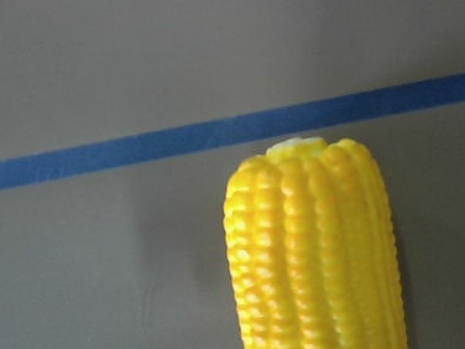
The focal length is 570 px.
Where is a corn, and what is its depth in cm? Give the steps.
Pixel: (307, 217)
Edge pixels: (237, 311), (400, 289)
Size in the image = √((400 - 237)² + (311 - 289)²) = 164 px
True size ≈ 4.9 cm
Depth = focal length × true size / size in the image = 570 × 4.9 / 164 = 17.0 cm
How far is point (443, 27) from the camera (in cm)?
19.7
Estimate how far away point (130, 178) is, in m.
0.197
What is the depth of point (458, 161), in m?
0.199
